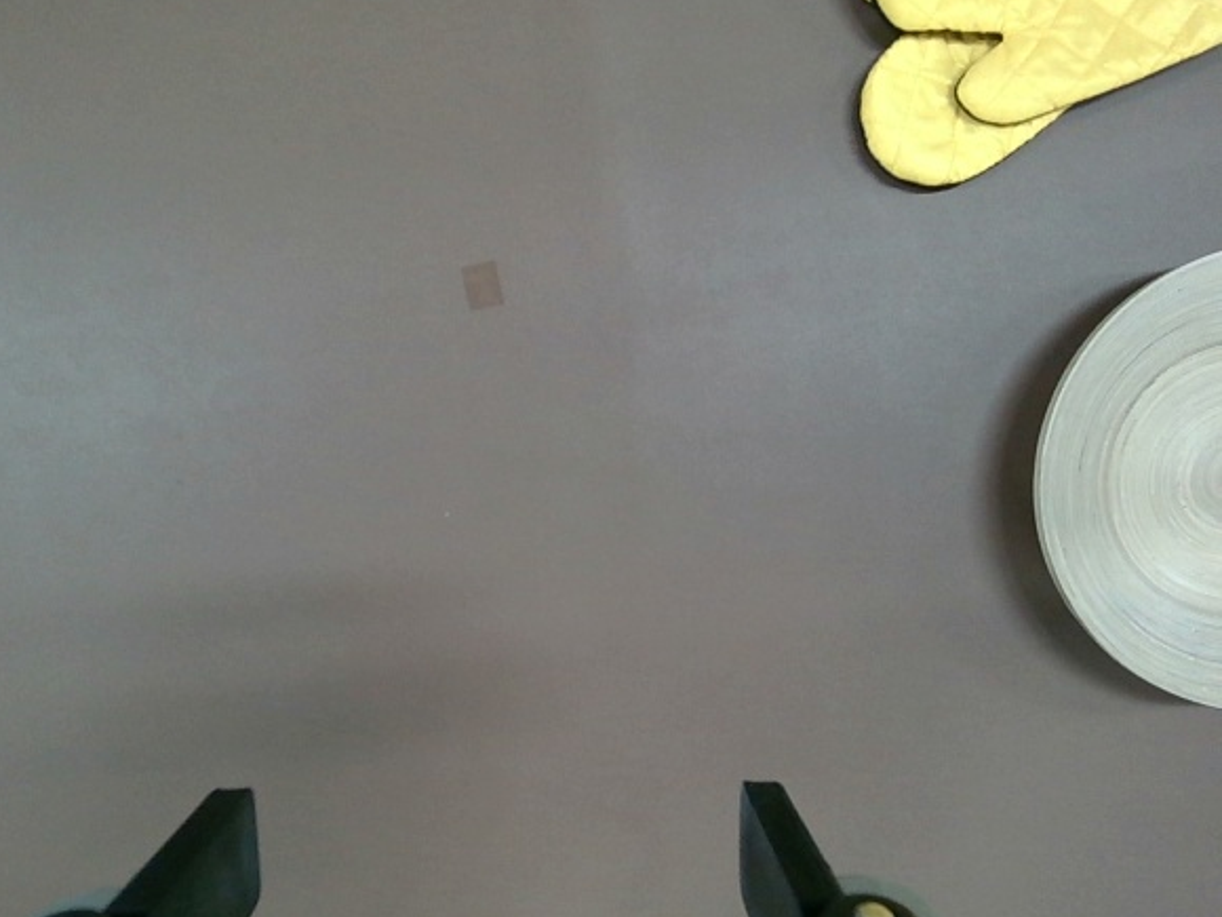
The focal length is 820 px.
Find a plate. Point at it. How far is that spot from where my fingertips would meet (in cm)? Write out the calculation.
Where the fingertips would meet: pixel (503, 800), depth ≈ 16.4 cm
Plate: pixel (1130, 439), depth ≈ 53.1 cm
Forward = object depth - fingertip depth = 53.1 - 16.4 = 36.7 cm
Right of the fingertips ≈ 38.9 cm
Down from the fingertips ≈ -9.7 cm
Distance = √(forward² + right² + down²) = √(36.7² + 38.9² + (-9.7)²) = 54.4 cm
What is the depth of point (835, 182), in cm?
54.2
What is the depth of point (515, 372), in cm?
55.6
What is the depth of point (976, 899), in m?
0.579
